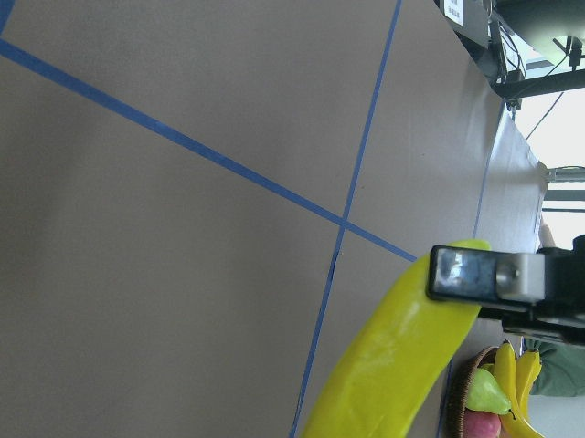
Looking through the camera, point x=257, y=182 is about 43.5 centimeters away.
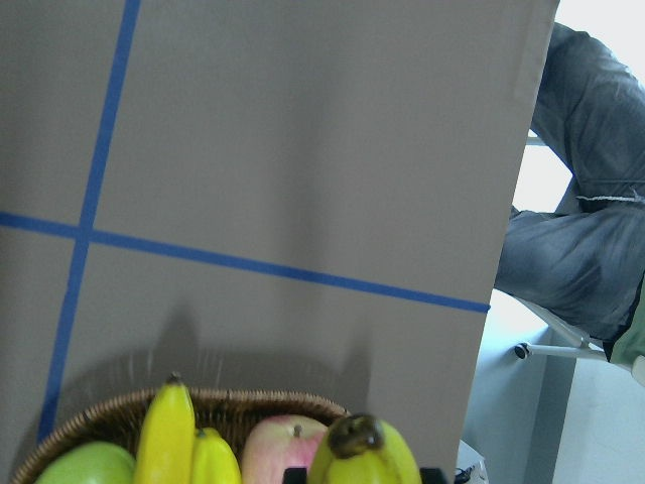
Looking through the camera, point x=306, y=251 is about 40.5 centimeters away.
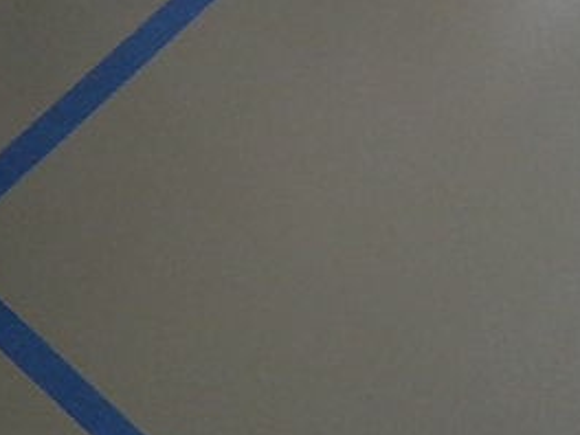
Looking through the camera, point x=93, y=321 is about 31.6 centimeters away.
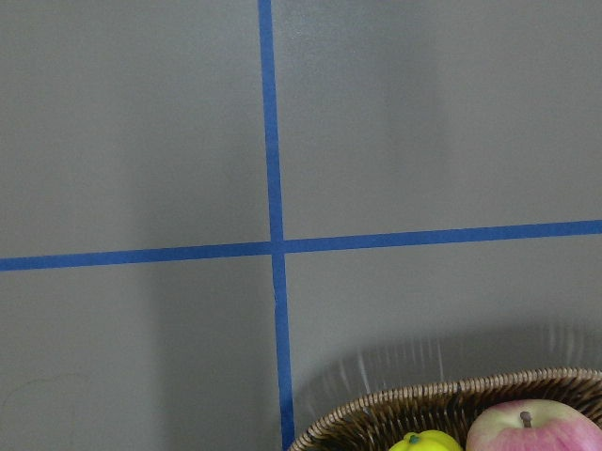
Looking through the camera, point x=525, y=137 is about 32.6 centimeters away.
